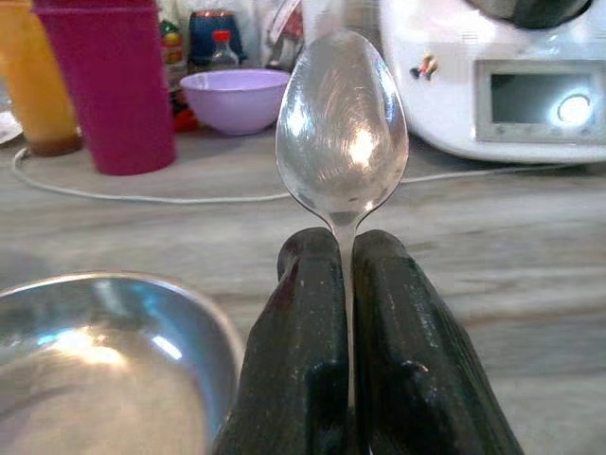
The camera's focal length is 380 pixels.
depth of pixel [581, 123] (cm): 35.0
3D dist the spoon at [343, 124] to pixel [165, 340] (cm): 12.2
the spoon at [343, 124] depth from viewpoint (cm): 12.0
depth order pixel [568, 280] vs pixel [28, 205] - farther: pixel [28, 205]
